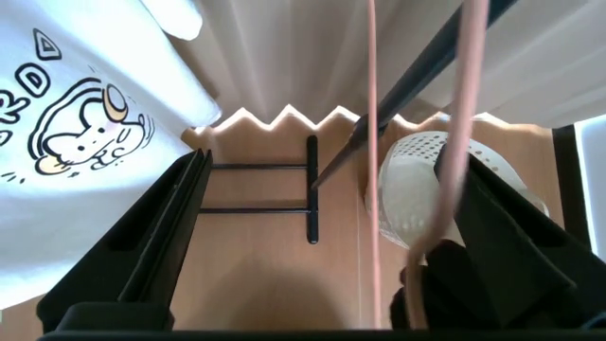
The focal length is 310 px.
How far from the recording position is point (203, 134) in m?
1.215

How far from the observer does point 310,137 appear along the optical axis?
1.230 metres

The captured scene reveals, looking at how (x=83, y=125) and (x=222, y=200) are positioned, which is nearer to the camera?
(x=83, y=125)

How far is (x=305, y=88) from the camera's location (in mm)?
943

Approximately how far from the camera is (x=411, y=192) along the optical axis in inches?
47.98

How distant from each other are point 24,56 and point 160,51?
8.06 inches

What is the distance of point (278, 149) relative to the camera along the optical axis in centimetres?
122.9

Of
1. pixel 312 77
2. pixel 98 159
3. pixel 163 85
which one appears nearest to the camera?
pixel 98 159

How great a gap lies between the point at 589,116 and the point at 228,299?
1469 mm

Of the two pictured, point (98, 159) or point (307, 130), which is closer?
point (98, 159)

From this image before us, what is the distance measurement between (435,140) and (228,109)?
718 mm

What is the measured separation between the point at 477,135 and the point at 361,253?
69.8 cm

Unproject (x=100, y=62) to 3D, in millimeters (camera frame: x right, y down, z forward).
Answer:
(-261, -141, 403)

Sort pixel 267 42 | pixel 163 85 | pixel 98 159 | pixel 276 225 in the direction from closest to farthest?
1. pixel 98 159
2. pixel 163 85
3. pixel 267 42
4. pixel 276 225

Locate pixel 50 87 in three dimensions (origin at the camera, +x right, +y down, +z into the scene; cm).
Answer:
(-26.6, -8.8, 32.7)

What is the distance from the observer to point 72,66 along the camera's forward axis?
351mm

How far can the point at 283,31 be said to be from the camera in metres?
0.644

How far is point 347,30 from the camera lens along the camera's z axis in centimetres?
56.4

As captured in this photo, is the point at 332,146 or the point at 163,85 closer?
the point at 163,85

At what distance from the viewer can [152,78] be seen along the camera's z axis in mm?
518

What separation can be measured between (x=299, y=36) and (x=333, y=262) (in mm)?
812

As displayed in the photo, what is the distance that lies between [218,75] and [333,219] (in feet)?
2.182

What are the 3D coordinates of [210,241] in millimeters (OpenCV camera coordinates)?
(-334, 262, 1147)
